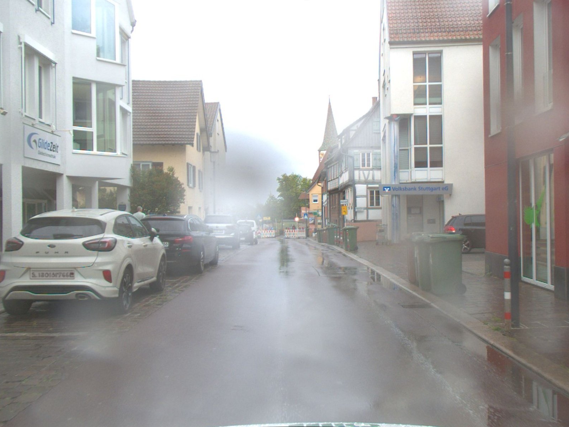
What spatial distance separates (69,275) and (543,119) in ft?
27.5

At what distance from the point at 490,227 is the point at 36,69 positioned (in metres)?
15.0

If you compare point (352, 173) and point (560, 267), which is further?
point (352, 173)

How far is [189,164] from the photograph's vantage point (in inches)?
1572

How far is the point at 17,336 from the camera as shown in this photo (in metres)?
7.87

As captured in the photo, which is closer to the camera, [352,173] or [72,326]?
[72,326]

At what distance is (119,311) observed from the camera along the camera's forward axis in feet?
26.9

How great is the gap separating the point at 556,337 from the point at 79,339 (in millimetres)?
6218

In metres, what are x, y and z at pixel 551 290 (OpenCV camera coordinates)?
(4.88, 1.33, 10.35)

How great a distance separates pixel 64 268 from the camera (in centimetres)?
819

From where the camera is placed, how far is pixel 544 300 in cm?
941

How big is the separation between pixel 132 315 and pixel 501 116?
30.7 feet

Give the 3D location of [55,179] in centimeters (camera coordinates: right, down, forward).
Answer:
(-954, -136, 2427)

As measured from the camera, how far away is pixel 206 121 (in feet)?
151

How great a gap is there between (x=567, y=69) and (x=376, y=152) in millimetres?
33122

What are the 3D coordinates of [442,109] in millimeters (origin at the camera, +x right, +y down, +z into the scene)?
(7579, -4755, 27268)

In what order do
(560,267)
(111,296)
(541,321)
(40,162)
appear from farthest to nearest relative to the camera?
1. (40,162)
2. (560,267)
3. (111,296)
4. (541,321)

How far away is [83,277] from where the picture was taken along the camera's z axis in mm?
8169

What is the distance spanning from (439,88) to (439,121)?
4.97ft

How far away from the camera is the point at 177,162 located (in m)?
39.5

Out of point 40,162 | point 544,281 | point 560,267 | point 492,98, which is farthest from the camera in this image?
point 40,162

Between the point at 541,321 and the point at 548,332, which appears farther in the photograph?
the point at 541,321

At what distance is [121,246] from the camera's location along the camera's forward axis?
8.62 metres
